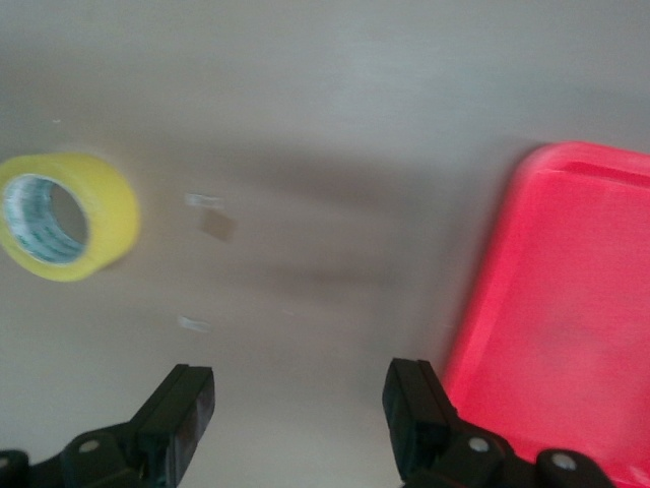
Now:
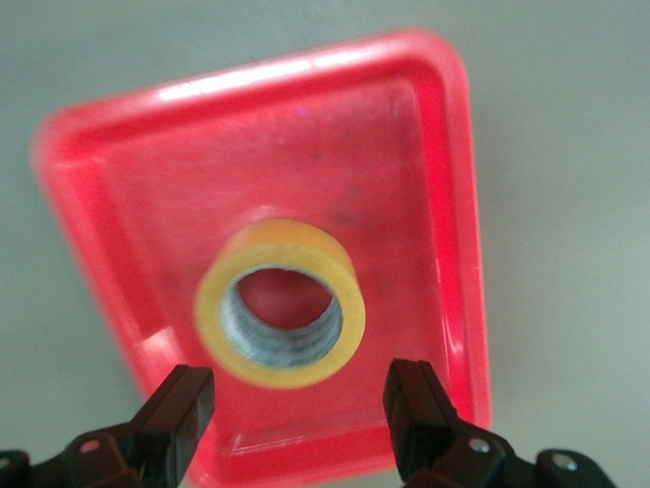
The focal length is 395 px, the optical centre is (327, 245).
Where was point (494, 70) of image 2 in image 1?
out of view
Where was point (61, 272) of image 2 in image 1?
[440, 241]
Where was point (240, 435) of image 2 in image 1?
hidden
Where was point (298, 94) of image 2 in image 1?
out of view
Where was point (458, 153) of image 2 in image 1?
out of view
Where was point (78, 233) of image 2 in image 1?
[516, 226]
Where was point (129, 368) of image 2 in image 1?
[428, 335]
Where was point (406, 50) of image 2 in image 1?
out of view
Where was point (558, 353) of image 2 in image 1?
out of view
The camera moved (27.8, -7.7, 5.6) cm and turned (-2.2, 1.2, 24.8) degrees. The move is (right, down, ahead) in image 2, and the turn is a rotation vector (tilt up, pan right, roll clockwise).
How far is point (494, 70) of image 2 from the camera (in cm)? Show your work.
Match in image 1: out of view, so can't triangulate
Depth by eye ≈ 25.7 cm
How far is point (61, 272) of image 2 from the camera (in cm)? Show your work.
Match in image 1: (440, 241)
Lens distortion: small
Corrected for the turn = (440, 241) rotated by (2.2, -1.2, -24.8) degrees = (416, 181)
Shift in x = 416 - 61 = 355 px
Pixels from centre = 416 - 327 = 89 px
Depth = (focal length × move right - pixels from centre × move ahead) / shift = (395 × 27.8 - 89 × 5.6) / 355 = (10981 - 498.4) / 355 = 10482.6 / 355 = 29.5 cm
